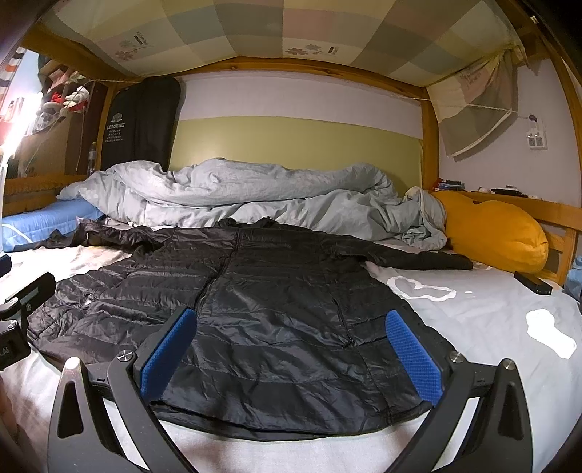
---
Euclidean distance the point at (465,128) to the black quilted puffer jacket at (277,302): 46.5 inches
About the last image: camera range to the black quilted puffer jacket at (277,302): 10.6 inches
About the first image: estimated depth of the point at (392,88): 39.8 inches
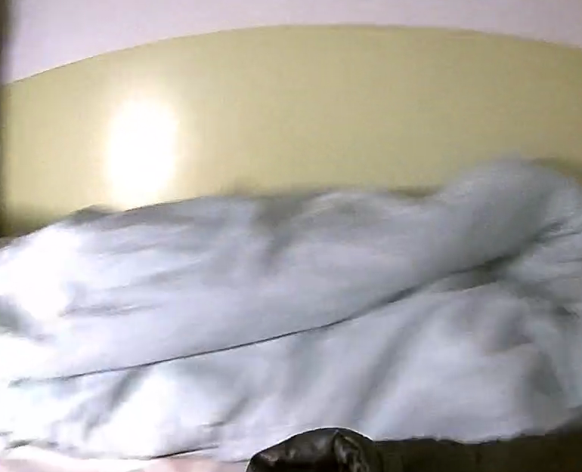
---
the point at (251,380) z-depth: 20.1 inches
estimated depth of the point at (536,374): 19.3 inches
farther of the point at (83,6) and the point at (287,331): the point at (83,6)
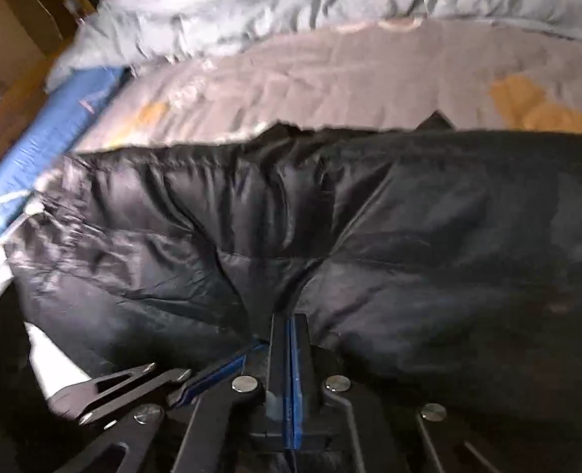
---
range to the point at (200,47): 22.1 inches
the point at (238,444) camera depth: 2.5 inches
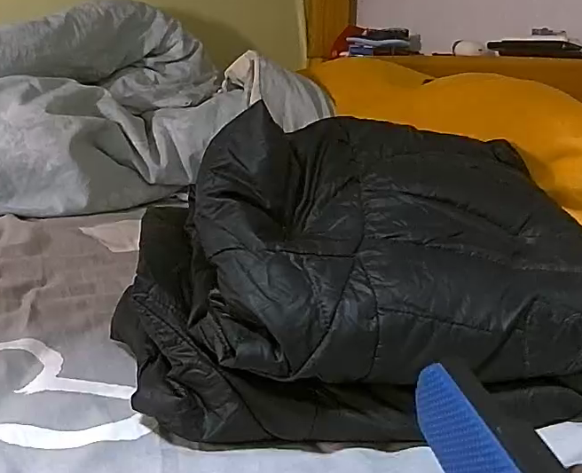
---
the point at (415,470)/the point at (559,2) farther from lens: the point at (559,2)
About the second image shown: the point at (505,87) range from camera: 31.4 inches
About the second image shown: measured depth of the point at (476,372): 18.6 inches
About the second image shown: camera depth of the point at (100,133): 34.6 inches
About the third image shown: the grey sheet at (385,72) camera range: 12.4 inches
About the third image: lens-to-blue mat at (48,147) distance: 21.3 inches
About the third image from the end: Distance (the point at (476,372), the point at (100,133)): 31.8 inches
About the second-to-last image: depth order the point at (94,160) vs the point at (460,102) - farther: the point at (460,102)
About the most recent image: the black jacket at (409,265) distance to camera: 9.5 inches
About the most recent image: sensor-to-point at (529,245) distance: 11.4 inches
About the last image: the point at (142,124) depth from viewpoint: 29.6 inches
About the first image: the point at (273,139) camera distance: 42.8 inches
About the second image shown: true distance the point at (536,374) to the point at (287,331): 12.2 inches
